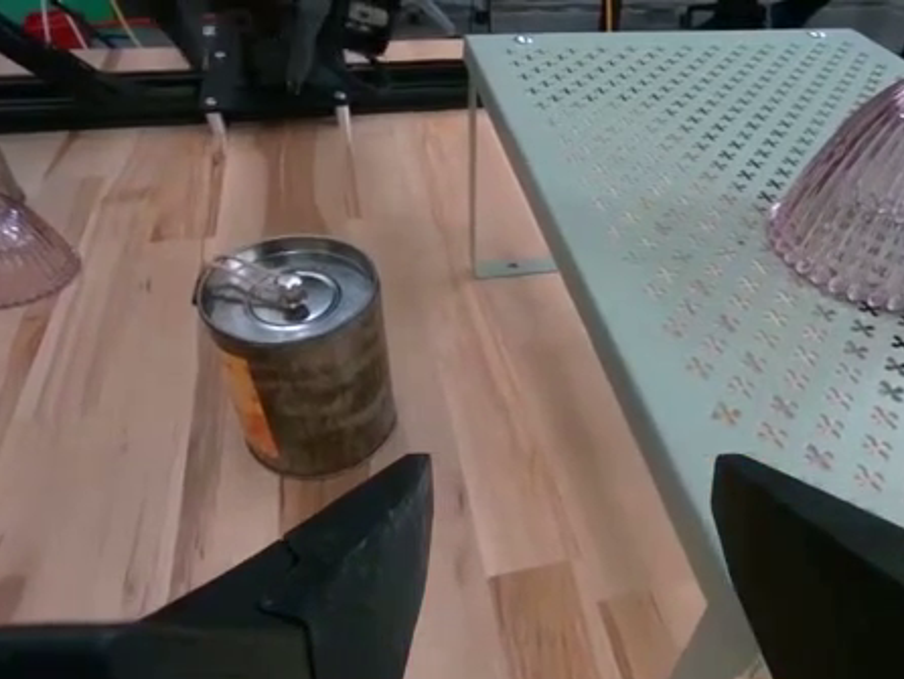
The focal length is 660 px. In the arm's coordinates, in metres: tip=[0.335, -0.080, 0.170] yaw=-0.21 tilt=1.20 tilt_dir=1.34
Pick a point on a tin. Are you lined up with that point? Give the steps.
Tin: at (288, 294)
Going straight down, the gripper lands: below the image
Offset right in the image ≈ -0.107 m
Offset up in the image ≈ 0.158 m
Image right, in the arm's axes = (cos(yaw), sin(yaw)) = (cos(-0.21), sin(-0.21)) = (0.978, -0.208)
Image up, in the arm's axes = (-sin(yaw), cos(yaw)) = (0.208, 0.978)
Move = offset right × image right + offset up × image up = -0.107 × (0.978, -0.208) + 0.158 × (0.208, 0.978) = (-0.072, 0.177) m
Target = tip + move = (0.335, -0.080) + (-0.072, 0.177) = (0.263, 0.097) m
Length of the move = √((-0.072)² + 0.177²) = 0.191 m
Lined up (within 0.02 m)? 0.191 ≥ 0.02, so no
